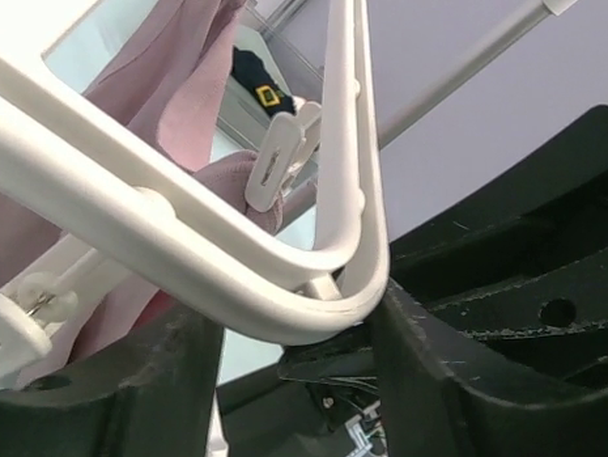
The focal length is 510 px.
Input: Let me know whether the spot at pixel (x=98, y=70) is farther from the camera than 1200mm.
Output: no
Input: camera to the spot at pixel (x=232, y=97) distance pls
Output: The spot at pixel (x=232, y=97) sits about 949mm away.
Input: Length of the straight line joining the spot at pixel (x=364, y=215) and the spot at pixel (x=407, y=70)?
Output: It's about 960mm.
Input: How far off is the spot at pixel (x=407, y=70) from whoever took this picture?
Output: Roughly 1025mm from the viewpoint.
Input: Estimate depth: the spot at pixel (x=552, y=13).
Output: It's 335mm away.
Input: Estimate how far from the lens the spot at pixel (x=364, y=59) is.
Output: Approximately 209mm.
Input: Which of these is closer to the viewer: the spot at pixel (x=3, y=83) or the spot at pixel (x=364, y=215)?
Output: The spot at pixel (x=3, y=83), I think.
